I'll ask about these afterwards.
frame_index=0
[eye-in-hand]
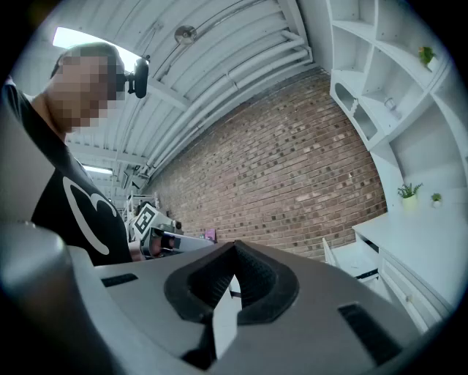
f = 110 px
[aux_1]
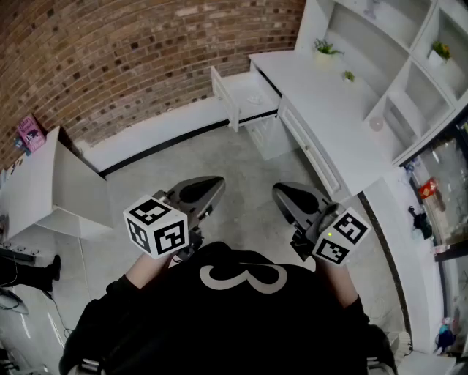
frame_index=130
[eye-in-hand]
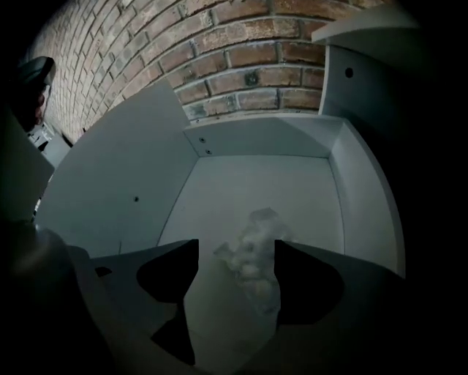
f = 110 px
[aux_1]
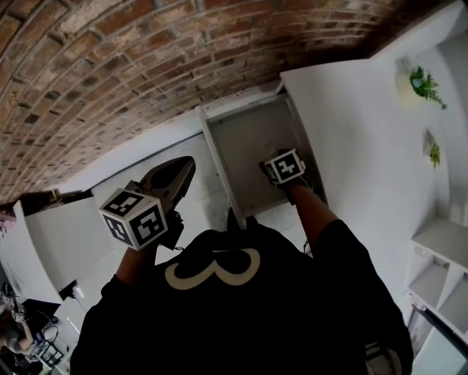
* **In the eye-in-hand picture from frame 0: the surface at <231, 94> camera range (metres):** 1.26
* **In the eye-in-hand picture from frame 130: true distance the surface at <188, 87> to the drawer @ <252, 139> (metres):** 0.28
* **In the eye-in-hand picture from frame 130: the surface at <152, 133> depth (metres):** 0.15
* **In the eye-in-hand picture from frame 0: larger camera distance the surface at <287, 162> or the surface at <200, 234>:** surface at <200, 234>
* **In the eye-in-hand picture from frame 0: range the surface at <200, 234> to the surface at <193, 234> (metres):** 0.19
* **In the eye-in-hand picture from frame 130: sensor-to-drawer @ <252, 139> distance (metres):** 0.19
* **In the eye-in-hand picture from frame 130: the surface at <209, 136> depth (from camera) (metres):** 0.20
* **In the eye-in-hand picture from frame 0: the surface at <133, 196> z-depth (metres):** 2.19
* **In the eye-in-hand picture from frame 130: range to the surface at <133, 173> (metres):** 0.13
